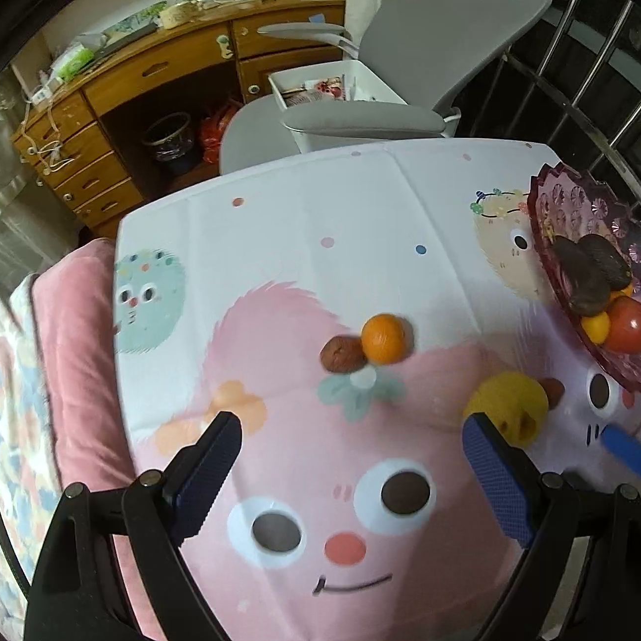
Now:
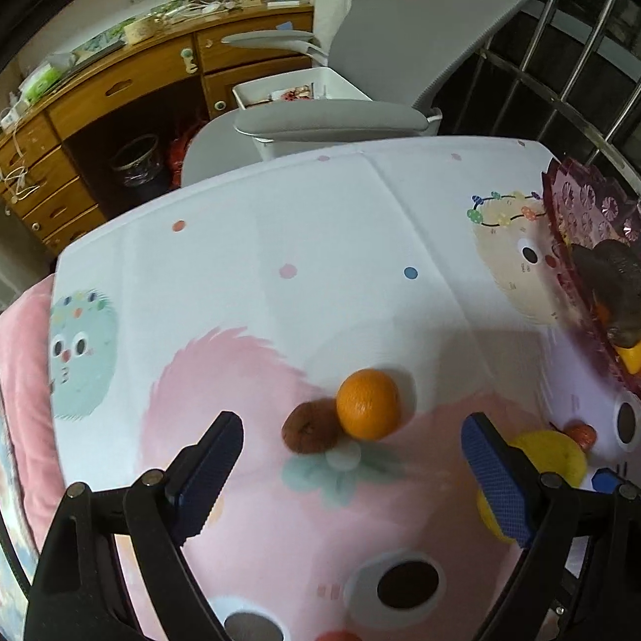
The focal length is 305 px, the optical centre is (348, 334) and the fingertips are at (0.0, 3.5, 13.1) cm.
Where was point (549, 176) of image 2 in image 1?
[539, 178]
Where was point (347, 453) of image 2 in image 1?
[366, 376]
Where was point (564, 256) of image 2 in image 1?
[538, 243]
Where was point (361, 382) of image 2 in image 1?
[378, 322]
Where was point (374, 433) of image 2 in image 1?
[386, 360]
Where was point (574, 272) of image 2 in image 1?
[546, 257]
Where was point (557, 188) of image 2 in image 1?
[546, 189]
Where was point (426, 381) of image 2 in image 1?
[428, 329]
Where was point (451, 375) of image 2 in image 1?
[446, 326]
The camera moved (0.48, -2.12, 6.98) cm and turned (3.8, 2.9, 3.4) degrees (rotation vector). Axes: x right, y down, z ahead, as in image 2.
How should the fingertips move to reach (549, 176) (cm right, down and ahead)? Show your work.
In image 1: (539, 178)
Lens distortion: too large to triangulate
Estimated depth ≈ 19.2 cm
Right of the camera ≈ 17.2 cm
Down from the camera ≈ -13.6 cm
Offset = (right, down, depth) − fingertips = (17.2, -13.6, 19.2) − (0.0, 3.5, 13.1) = (17.2, -17.1, 6.1) cm
Between the fingers? no
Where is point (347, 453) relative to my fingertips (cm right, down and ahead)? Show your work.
In image 1: (366, 376)
Lens distortion: too large to triangulate
Estimated depth ≈ 17.5 cm
Right of the camera ≈ 0.0 cm
Down from the camera ≈ 7.2 cm
Offset = (right, down, depth) − fingertips = (0.0, 7.2, 17.5) − (0.0, 3.5, 13.1) = (0.0, 3.7, 4.4) cm
Between the fingers? no
